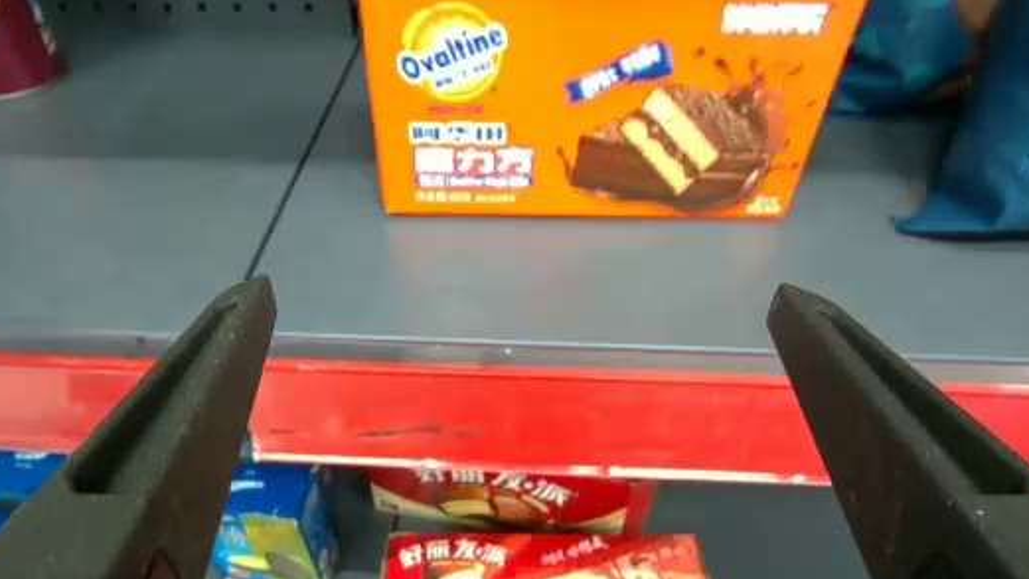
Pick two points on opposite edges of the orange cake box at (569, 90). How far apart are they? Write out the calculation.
Physical size ≈ 17.2 cm
Endpoints: (370, 90), (830, 90)
Apparent size = 830 - 370 = 460 px
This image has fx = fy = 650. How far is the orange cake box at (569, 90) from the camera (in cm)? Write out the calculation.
Depth = focal length · physical size / apparent size = 650 · 17.2 / 460 = 24.3 cm
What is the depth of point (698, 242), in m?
0.274
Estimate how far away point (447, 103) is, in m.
0.239
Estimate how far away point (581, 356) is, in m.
0.231
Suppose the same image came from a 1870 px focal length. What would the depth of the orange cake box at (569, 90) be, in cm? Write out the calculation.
Depth = focal length · physical size / apparent size = 1870 · 17.2 / 460 = 69.9 cm
